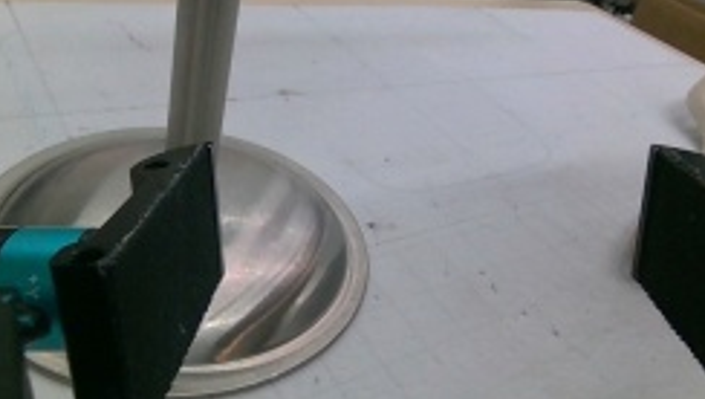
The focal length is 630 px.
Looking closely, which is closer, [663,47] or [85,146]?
[85,146]

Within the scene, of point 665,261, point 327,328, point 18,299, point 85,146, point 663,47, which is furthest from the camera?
point 663,47

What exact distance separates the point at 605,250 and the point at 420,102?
14.7 centimetres

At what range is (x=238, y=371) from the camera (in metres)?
0.204

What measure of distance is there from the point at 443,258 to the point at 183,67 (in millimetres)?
141

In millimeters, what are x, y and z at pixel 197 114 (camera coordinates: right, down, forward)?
(-50, -28, 204)

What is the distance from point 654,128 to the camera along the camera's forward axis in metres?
0.457

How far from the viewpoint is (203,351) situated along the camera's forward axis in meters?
0.206

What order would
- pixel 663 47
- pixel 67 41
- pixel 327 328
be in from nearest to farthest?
pixel 327 328 → pixel 67 41 → pixel 663 47

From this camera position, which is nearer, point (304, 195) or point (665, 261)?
point (665, 261)

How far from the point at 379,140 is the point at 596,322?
14.7 cm

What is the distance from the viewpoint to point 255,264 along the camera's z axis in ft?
0.797

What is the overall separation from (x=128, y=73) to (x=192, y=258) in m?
0.278

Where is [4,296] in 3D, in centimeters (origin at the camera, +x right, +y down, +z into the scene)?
(-3.9, 1.1, 7.2)

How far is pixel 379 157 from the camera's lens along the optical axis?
333 millimetres

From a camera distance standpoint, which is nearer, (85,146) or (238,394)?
(238,394)

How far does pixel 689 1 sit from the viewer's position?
208.8cm

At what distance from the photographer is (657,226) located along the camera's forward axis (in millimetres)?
98

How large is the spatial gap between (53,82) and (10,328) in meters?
0.288

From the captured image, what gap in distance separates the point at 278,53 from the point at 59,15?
13.3cm

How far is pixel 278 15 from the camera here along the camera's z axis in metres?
0.456

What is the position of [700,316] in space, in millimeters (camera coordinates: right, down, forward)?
(49, 16, 87)

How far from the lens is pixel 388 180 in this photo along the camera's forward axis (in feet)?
1.038
